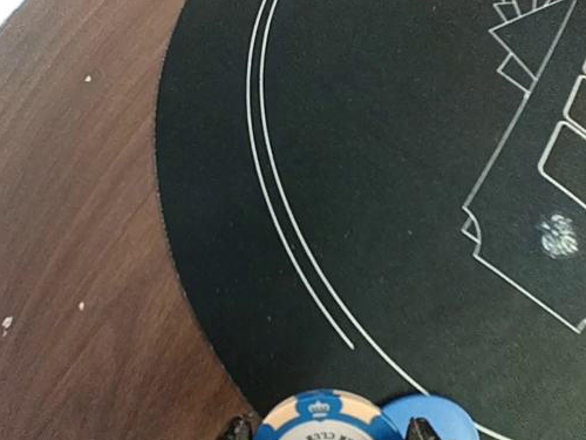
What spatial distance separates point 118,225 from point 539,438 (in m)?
0.205

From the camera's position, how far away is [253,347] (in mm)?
147

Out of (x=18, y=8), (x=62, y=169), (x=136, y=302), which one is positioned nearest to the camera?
(x=136, y=302)

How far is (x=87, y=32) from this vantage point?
0.672ft

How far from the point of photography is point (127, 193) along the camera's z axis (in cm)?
17.3

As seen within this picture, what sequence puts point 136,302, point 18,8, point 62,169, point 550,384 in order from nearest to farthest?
point 550,384, point 136,302, point 62,169, point 18,8

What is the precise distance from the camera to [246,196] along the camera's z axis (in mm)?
162

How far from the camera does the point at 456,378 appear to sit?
0.134 meters

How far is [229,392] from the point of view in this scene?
0.147 m

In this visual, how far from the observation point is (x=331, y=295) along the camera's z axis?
0.486ft

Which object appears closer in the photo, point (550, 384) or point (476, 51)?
point (550, 384)

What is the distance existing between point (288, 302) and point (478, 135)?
0.107 m

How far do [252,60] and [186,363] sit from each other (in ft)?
0.455

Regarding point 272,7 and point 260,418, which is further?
point 272,7

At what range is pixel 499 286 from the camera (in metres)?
0.140

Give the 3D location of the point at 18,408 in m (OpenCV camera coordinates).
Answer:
(-0.146, 0.095, 0.157)

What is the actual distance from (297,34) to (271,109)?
0.044 meters

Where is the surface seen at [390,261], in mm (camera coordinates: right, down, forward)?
(38, 16, 148)

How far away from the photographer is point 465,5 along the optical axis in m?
0.172

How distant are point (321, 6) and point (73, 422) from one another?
0.237 metres

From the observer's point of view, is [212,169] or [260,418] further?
[212,169]

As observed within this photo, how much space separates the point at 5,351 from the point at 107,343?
0.072 m

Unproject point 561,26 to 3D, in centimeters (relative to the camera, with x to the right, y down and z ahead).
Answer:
(14.4, -10.9, 16.3)
